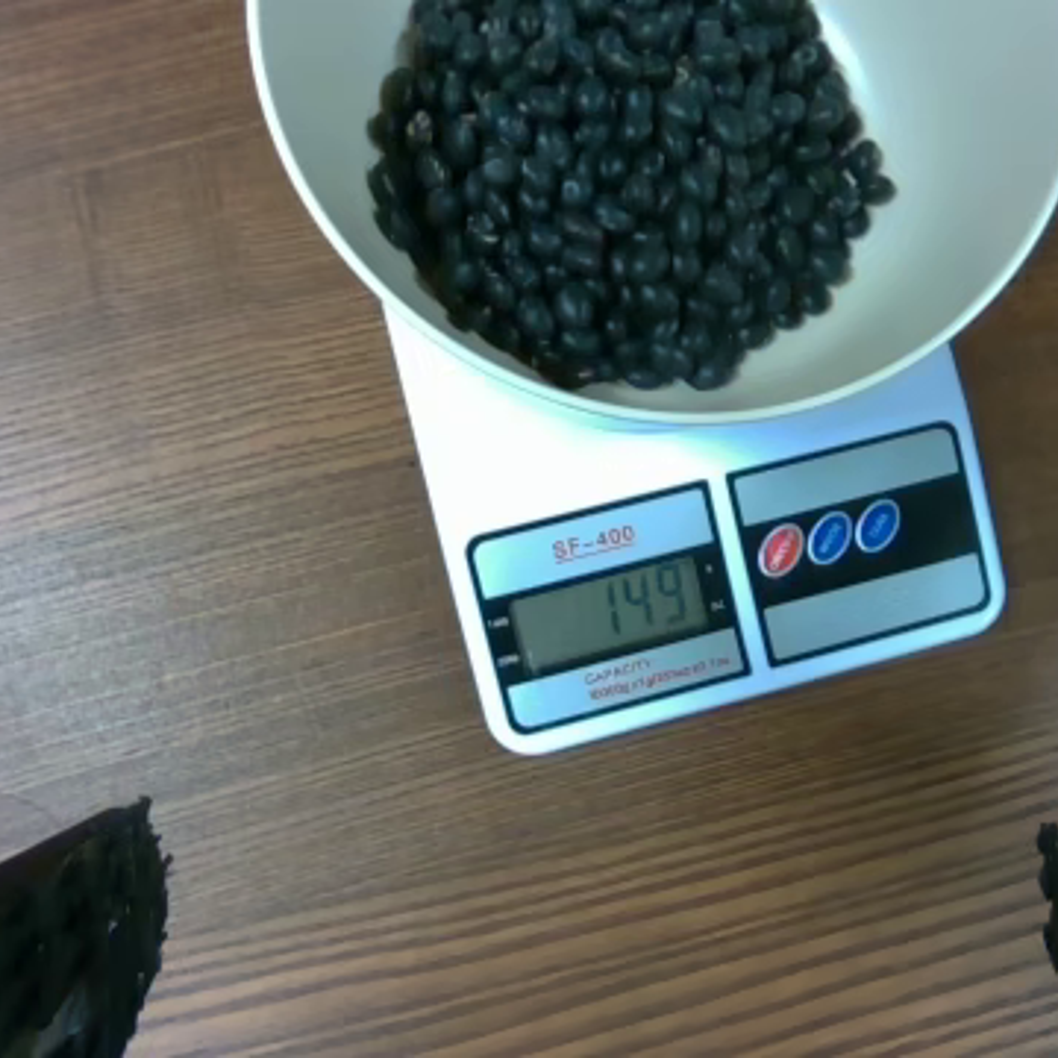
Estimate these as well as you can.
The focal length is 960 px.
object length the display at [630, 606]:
0.05 meters
